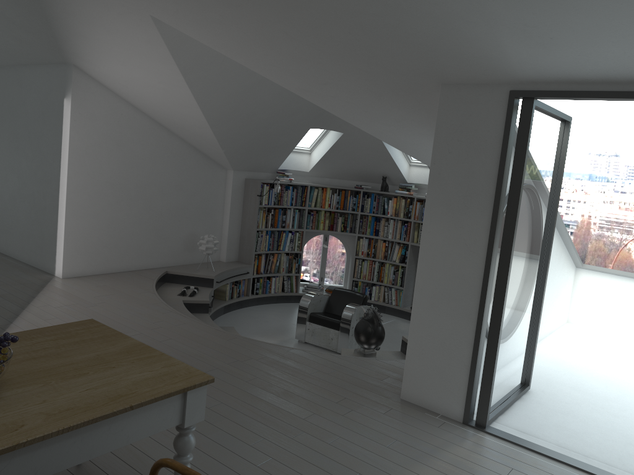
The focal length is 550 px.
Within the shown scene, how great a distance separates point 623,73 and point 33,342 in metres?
3.54

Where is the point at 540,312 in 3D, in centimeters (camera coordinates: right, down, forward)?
(190, 77, 467)

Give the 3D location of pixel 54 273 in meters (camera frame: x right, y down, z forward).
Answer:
(-3.30, 0.66, 6.91)

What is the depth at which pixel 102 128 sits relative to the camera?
22.7ft

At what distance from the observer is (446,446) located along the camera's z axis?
3.66 m

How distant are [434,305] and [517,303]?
1979cm

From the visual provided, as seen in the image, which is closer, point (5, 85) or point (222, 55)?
point (222, 55)

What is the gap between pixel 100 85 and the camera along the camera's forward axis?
22.4 feet

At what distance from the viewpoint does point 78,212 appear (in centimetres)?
686

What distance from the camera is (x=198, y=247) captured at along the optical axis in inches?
319

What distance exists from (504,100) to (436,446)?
7.82ft

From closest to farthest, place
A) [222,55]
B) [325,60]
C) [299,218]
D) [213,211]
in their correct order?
[325,60] → [222,55] → [213,211] → [299,218]

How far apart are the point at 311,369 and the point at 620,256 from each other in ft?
57.5

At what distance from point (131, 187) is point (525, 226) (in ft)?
63.4

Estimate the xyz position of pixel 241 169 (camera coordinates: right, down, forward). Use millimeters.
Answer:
(-1193, -824, 8700)

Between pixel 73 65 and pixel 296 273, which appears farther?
pixel 296 273

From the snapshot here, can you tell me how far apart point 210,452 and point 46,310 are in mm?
3116

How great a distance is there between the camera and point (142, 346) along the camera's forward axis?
8.95 feet

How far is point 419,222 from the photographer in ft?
29.3

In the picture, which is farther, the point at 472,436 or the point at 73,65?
the point at 73,65

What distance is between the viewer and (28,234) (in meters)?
7.33

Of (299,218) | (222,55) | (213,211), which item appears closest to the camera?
(222,55)

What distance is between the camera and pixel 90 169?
6.89 m
